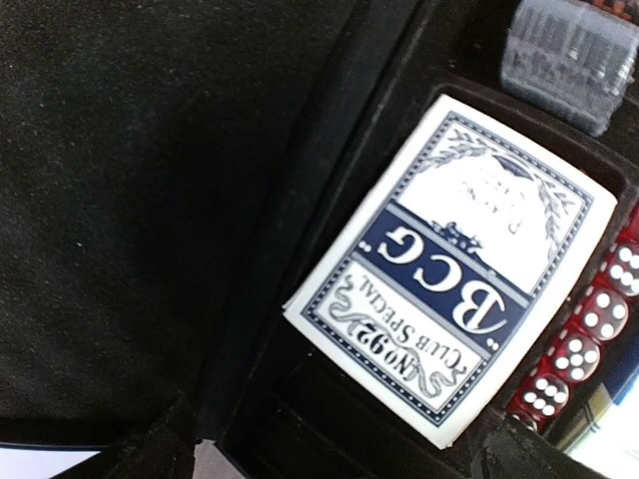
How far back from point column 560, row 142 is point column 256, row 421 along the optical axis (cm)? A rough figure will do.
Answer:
6
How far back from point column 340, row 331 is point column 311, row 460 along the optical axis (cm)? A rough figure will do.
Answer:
3
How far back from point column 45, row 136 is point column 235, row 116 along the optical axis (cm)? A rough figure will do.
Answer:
3
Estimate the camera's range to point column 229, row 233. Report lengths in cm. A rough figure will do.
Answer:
12
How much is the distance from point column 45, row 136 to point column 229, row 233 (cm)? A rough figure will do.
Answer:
7
